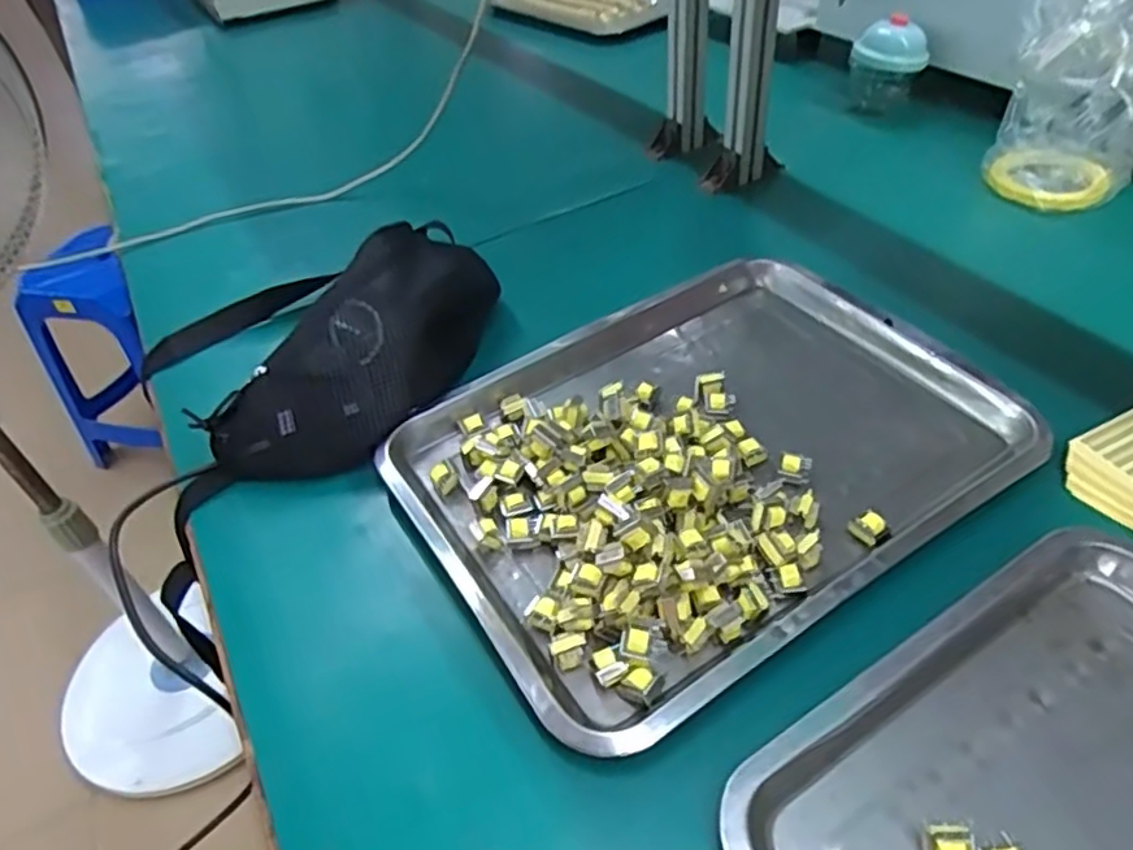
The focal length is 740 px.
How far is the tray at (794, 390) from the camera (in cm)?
50.1
